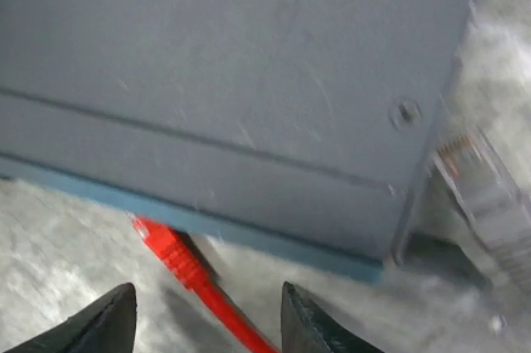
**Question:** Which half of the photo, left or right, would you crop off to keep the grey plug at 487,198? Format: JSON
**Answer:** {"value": "left"}

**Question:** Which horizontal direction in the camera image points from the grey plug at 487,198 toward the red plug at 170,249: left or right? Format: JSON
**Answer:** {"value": "left"}

